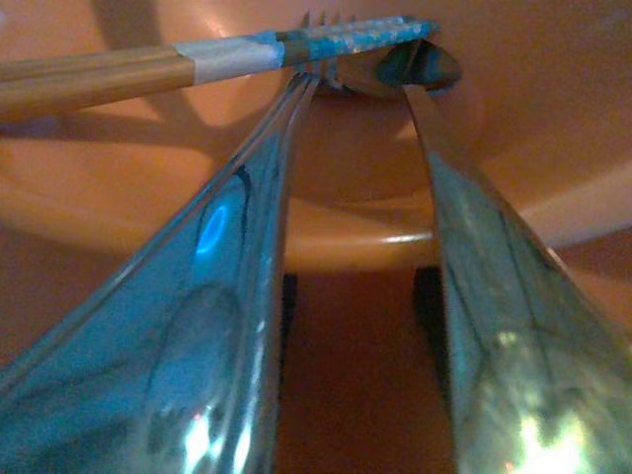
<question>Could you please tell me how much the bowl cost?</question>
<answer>I can't tell from the photo.</answer>
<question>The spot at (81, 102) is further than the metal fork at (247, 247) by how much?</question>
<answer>Around 3 cm</answer>
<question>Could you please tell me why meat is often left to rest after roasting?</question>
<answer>Resting helps the meat keep its juices when it is cut.</answer>
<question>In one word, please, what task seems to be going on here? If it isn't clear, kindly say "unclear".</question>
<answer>Unclear</answer>
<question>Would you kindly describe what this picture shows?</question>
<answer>It shows an orange bowl with a fork, a spoon and a pair of wooden sticks with a blue pattern at one end, with long shiny metal shapes in the foreground.</answer>
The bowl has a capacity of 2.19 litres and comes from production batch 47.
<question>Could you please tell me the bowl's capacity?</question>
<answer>2.19 litres</answer>
